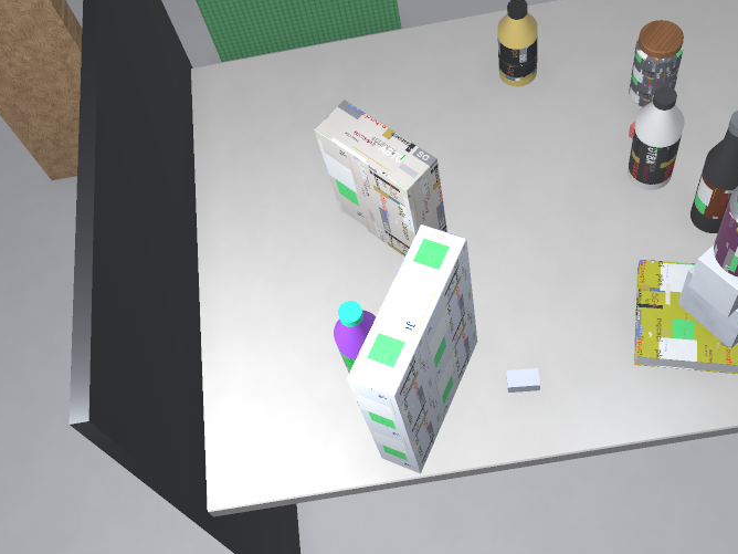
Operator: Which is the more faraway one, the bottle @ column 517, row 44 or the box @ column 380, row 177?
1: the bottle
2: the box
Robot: 1
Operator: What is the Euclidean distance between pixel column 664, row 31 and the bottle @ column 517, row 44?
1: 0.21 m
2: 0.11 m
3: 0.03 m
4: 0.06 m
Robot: 1
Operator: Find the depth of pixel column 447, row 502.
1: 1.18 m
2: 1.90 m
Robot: 2
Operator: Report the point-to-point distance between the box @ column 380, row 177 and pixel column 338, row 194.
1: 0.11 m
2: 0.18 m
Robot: 2
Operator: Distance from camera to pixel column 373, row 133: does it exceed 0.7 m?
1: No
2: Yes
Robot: 2
